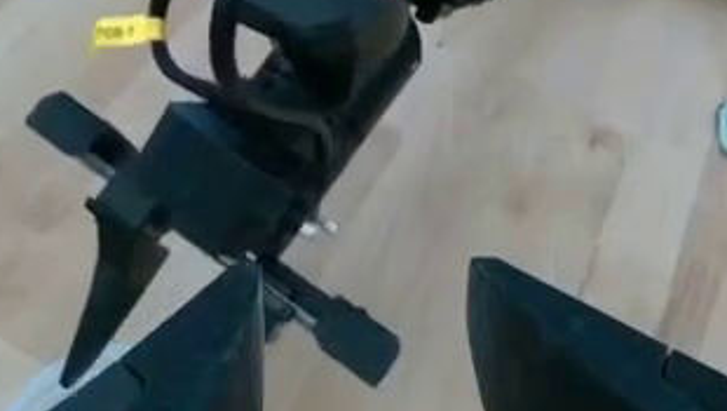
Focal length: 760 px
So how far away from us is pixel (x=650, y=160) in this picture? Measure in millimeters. Close to 537 millimeters.
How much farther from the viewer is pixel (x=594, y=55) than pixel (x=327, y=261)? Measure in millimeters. 124 millimeters more distance.
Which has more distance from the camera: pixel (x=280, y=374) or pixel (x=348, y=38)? Farther: pixel (x=280, y=374)
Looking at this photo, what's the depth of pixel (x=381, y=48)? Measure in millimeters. Roughly 284 millimeters from the viewpoint.
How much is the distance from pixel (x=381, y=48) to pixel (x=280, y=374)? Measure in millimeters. That's roughly 212 millimeters.
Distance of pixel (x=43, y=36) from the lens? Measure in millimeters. 542 millimeters or so.
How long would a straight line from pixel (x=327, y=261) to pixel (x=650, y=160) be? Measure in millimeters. About 238 millimeters, straight-line.
